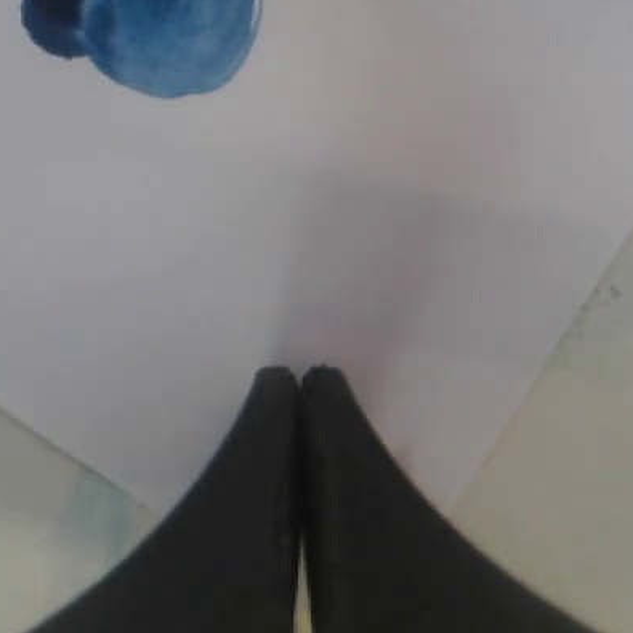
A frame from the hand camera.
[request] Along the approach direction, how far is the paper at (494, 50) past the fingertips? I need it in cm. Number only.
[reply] 3.8
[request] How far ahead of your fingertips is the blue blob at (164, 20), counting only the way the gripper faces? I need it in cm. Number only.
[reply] 3.8
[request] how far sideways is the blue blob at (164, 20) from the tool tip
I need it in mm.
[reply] 23 left
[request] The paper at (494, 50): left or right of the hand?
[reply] right
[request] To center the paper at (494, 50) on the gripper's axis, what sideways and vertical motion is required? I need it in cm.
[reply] 3.4 right, 5.0 up
